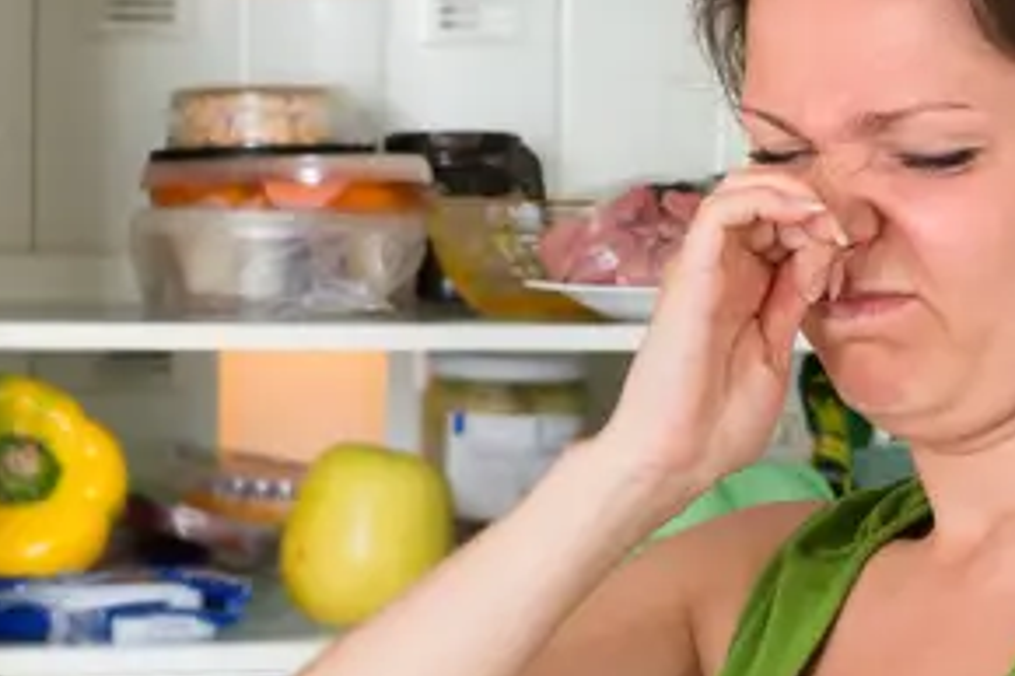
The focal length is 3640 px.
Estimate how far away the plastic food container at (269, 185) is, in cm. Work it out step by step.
Endpoints: (143, 180), (431, 180)
Physical size ≈ 18.3 cm
Size in pixels = 431 - 143 = 288 px
Distance from the camera = focal length × physical size / size in pixels = 3640 × 18.3 / 288 = 231.3 cm
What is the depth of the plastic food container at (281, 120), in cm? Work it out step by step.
Endpoints: (166, 121), (366, 116)
Physical size ≈ 12.8 cm
Size in pixels = √((366 - 166)² + (121 - 116)²) = 200 px
Distance from the camera = focal length × physical size / size in pixels = 3640 × 12.8 / 200 = 233.0 cm
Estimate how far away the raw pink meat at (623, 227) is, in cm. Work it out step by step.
Endpoints: (545, 277), (707, 186)
Physical size ≈ 11.6 cm
Size in pixels = √((707 - 545)² + (277 - 186)²) = 186 px
Distance from the camera = focal length × physical size / size in pixels = 3640 × 11.6 / 186 = 227.0 cm
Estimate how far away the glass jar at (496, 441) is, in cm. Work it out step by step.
Endpoints: (480, 354), (480, 527)
Physical size ≈ 11.4 cm
Size in pixels = 527 - 354 = 173 px
Distance from the camera = focal length × physical size / size in pixels = 3640 × 11.4 / 173 = 239.9 cm
